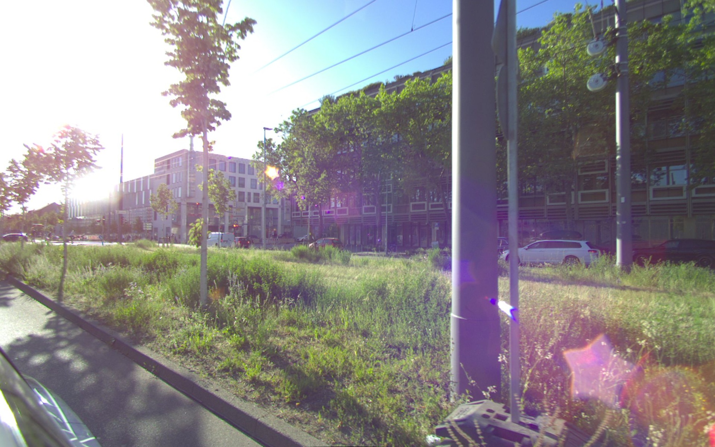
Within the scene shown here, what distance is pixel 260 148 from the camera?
4811cm

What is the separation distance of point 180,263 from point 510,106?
30.6 feet

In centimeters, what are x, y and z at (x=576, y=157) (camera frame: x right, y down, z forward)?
(1645, -460, 2721)

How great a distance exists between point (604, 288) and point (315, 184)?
1479cm

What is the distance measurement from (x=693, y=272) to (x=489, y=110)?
9.80 m

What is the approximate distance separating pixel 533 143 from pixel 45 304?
29024mm

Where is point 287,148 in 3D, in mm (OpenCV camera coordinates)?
(-7857, -8686, 45014)

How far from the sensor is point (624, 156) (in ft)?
92.1

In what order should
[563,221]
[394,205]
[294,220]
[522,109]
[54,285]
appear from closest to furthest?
[522,109]
[54,285]
[563,221]
[394,205]
[294,220]

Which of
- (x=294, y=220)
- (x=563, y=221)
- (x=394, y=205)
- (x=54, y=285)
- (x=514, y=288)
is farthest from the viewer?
(x=294, y=220)

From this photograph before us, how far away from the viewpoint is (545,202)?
116 ft

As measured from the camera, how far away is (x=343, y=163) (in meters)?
44.4

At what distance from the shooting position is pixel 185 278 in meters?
7.80

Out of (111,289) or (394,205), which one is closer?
(111,289)

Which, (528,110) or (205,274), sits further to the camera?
(205,274)

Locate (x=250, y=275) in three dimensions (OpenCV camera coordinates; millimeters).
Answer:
(-2079, 1045, 7569)

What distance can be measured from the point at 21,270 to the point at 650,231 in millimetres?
39247

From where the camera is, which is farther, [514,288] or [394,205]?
[394,205]

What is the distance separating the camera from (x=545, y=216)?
1362 inches

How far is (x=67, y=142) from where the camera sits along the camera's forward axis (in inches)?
508

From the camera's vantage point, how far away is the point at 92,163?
44.2 ft

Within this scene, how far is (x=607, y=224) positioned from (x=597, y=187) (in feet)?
11.0

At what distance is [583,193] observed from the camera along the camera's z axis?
3269cm
